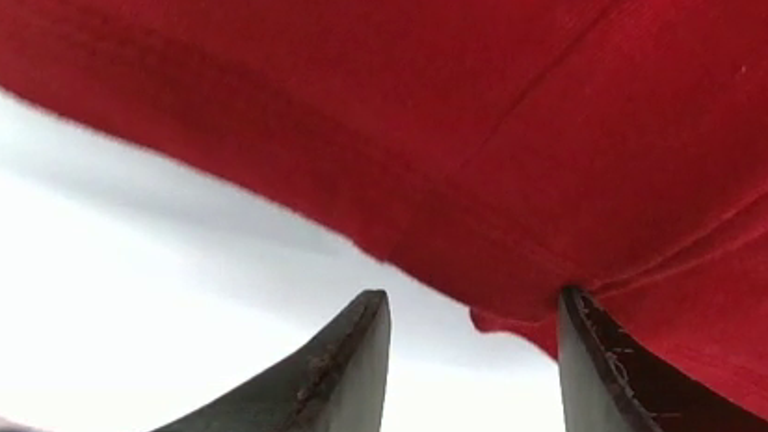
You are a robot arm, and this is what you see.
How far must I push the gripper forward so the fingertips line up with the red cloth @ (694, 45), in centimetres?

0.7 centimetres

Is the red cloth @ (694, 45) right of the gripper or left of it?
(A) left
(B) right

B

